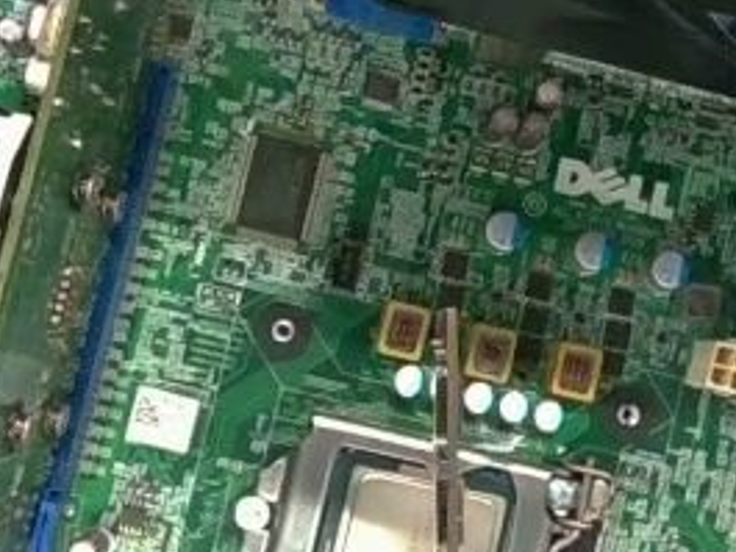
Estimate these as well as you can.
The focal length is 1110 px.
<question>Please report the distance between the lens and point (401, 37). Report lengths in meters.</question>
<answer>0.236 m</answer>
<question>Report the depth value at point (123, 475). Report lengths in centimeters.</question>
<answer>22.7 cm</answer>
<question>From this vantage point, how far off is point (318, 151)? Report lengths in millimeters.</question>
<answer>232 mm</answer>
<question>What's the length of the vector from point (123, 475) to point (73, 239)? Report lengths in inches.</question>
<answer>2.4 in</answer>
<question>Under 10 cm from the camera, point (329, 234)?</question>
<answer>no</answer>
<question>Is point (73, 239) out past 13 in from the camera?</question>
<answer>no</answer>
